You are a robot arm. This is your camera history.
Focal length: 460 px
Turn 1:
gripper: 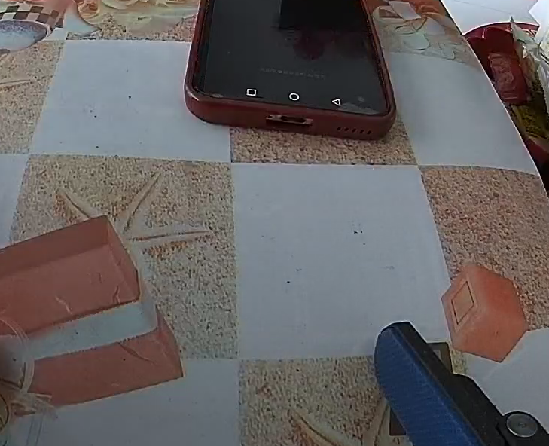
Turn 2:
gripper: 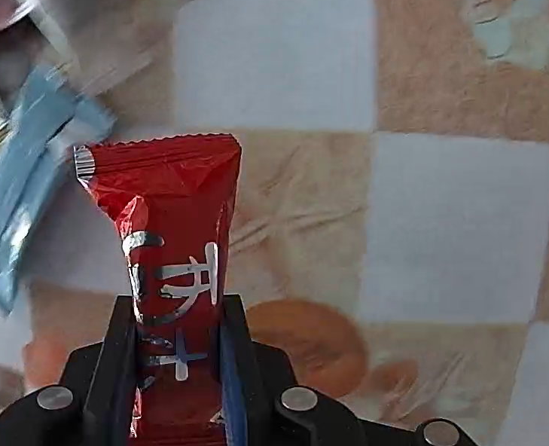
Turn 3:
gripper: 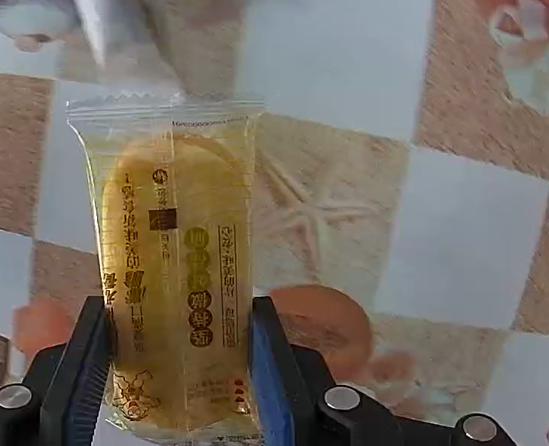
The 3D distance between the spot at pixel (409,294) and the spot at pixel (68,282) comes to 5.7 in.
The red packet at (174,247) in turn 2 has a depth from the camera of 3.7 in.
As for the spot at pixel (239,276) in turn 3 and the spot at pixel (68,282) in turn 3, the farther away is the spot at pixel (68,282) in turn 3.
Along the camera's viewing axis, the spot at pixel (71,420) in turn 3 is 2.7 in out.
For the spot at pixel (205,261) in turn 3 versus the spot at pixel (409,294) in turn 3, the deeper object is the spot at pixel (409,294) in turn 3.
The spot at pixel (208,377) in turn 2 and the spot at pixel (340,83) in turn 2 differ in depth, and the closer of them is the spot at pixel (208,377) in turn 2.
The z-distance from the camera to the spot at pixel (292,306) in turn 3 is 7.3 in.
